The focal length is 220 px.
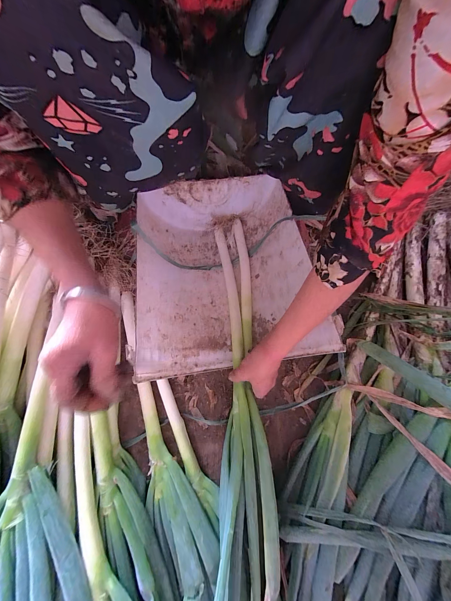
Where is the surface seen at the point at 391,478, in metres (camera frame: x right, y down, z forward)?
(0.262, 0.284, 0.336)

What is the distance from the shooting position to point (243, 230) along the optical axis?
50.5cm

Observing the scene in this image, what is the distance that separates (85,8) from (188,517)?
0.586 m

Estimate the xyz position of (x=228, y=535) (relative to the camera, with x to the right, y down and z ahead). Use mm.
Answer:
(5, 351, 313)

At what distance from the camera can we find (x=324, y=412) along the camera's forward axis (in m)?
0.416

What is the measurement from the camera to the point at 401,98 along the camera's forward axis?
5.63 inches

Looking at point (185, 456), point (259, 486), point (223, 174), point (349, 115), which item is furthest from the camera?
point (223, 174)

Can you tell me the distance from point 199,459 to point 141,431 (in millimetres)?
130

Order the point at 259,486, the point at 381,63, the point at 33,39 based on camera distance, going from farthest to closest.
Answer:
1. the point at 259,486
2. the point at 381,63
3. the point at 33,39

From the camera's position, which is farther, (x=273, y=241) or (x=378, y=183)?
(x=273, y=241)

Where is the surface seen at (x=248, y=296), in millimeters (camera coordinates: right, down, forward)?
(49, -7, 466)

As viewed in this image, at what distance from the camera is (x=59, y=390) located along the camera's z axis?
19.3cm

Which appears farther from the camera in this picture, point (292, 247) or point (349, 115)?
point (292, 247)

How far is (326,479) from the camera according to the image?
36.0cm

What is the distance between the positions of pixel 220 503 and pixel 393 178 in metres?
0.514

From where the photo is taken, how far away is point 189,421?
17.26 inches

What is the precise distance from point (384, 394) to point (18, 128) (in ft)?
2.032

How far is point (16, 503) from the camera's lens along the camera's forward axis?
0.291 m

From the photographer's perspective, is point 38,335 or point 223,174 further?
point 223,174

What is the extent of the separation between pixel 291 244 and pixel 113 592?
60.9 cm

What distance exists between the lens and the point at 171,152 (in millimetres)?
251

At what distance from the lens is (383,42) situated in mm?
152

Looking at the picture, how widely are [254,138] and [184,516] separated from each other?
2.696 feet
